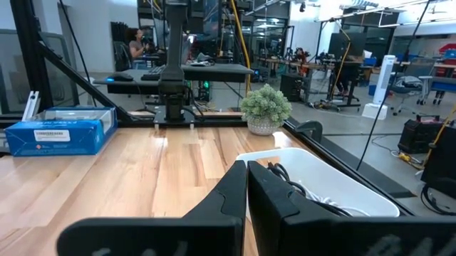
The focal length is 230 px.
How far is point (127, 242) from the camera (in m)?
0.04
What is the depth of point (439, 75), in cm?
404.7
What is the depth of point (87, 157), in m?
0.52
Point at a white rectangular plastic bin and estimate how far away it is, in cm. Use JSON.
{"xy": [311, 173], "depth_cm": 40.9}
